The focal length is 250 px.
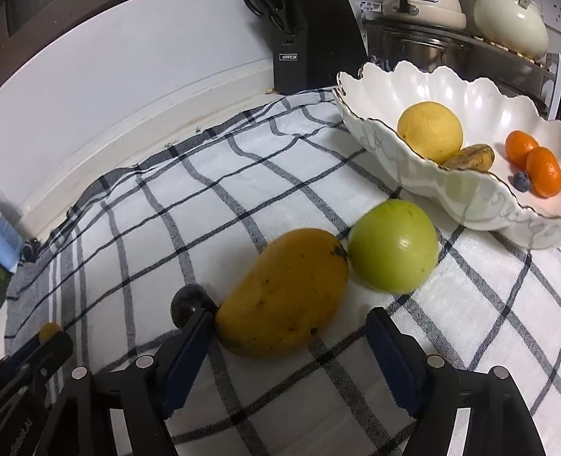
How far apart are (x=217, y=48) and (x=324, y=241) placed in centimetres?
38.6

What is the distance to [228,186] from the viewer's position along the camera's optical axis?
0.723 ft

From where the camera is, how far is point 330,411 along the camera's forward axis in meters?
0.092

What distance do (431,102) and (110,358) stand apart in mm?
308

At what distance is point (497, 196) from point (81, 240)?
355mm

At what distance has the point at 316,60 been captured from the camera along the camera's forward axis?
1.004 feet

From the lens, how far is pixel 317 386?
102mm

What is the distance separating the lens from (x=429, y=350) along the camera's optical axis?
3.94 inches

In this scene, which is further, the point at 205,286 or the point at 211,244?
the point at 211,244

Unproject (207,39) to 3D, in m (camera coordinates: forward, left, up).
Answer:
(0.303, 0.118, 0.302)

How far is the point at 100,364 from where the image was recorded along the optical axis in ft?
0.399

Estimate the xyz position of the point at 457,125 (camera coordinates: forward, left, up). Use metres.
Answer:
(0.152, -0.140, 0.086)

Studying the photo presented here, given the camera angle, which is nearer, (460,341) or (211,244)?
(460,341)

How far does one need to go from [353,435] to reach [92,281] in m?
0.227

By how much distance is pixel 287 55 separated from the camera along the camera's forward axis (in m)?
0.319

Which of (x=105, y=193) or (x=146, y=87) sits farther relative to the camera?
(x=146, y=87)

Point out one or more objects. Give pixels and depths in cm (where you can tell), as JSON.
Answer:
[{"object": "mango", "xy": [286, 293], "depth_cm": 10.2}, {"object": "yellow citrus", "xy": [430, 131], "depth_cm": 15.4}, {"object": "blueberry", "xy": [522, 182]}, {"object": "brownish fruit", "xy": [470, 157], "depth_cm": 14.2}]

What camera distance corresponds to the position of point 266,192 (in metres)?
0.205
